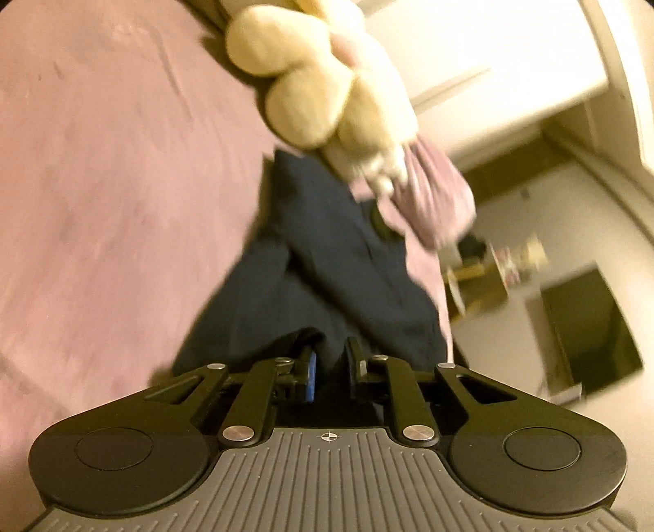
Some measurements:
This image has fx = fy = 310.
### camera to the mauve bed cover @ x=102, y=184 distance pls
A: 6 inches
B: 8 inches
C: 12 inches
B

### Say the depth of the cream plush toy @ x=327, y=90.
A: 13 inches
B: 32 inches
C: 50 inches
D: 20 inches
D

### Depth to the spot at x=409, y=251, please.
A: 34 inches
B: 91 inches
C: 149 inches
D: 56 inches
A

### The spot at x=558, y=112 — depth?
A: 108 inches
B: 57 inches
A

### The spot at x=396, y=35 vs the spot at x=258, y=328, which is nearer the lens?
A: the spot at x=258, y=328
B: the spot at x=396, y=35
A

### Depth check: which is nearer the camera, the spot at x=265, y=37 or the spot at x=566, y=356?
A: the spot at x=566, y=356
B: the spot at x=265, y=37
B

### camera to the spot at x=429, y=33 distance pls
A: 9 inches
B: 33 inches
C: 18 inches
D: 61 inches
D

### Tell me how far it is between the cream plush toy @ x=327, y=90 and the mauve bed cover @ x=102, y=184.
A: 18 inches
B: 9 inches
A

